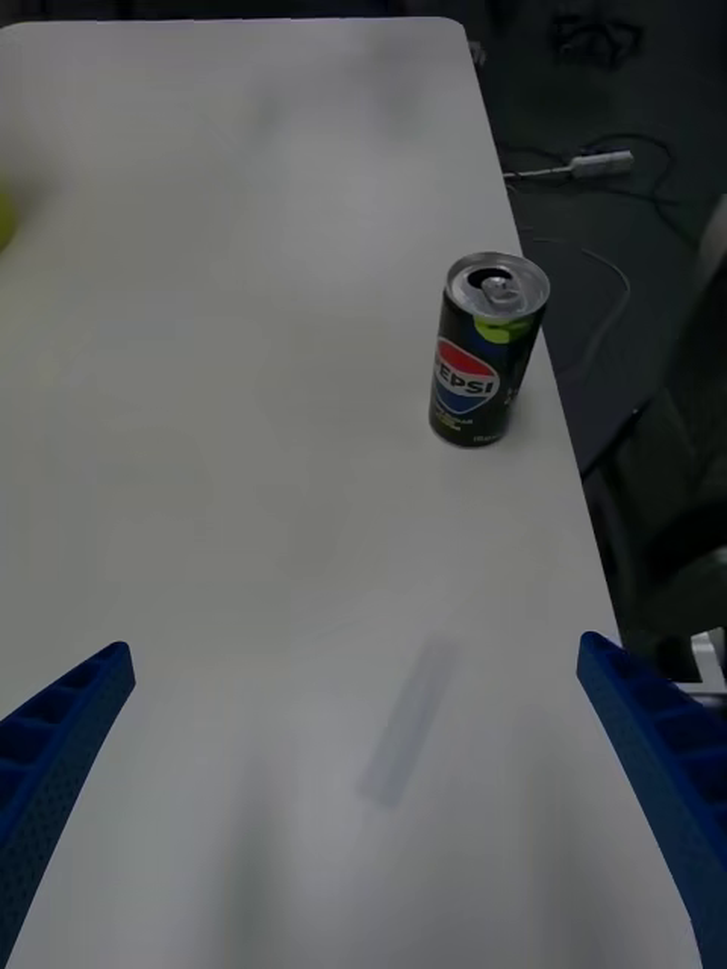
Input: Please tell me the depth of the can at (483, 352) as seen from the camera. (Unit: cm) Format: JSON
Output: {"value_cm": 30.1}
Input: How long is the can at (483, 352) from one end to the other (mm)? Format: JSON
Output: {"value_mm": 111}
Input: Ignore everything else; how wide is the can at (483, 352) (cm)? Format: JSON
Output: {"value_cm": 4.9}
